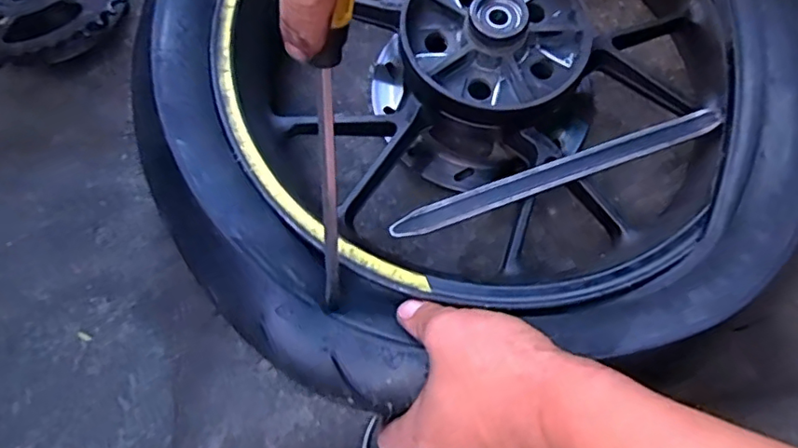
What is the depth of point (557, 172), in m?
0.442
